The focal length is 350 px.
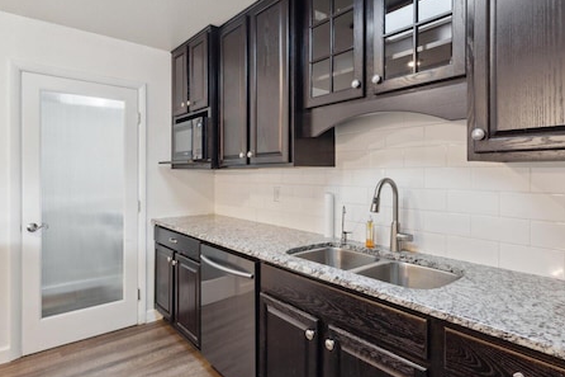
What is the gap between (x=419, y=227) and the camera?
1.86 meters

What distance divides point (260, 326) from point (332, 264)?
54 centimetres

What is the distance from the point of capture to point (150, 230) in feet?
10.2

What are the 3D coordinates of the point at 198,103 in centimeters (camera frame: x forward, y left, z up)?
(279, 69, 70)

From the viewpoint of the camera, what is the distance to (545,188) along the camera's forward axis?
1.45 meters

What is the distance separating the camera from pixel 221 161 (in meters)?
2.67

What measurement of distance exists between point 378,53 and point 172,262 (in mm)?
2126

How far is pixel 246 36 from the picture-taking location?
7.63 ft

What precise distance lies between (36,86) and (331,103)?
222cm

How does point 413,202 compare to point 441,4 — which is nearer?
point 441,4

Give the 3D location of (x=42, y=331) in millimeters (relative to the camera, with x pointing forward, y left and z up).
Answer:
(2603, 1818, -1077)

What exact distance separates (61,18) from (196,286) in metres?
2.19

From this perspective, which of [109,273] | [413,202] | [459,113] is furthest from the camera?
[109,273]

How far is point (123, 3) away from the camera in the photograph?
87.9 inches

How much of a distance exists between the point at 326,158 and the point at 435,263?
0.89m

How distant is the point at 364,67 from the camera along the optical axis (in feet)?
5.48

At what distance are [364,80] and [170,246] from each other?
2.00m

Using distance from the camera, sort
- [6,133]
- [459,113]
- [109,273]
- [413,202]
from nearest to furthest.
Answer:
[459,113], [413,202], [6,133], [109,273]

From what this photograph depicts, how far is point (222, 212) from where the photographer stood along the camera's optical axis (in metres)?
3.42

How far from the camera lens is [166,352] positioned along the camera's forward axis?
263 cm

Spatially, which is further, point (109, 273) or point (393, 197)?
point (109, 273)

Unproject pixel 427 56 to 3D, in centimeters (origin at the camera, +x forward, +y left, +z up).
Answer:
(145, -60, 55)

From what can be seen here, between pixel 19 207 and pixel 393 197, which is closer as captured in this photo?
pixel 393 197
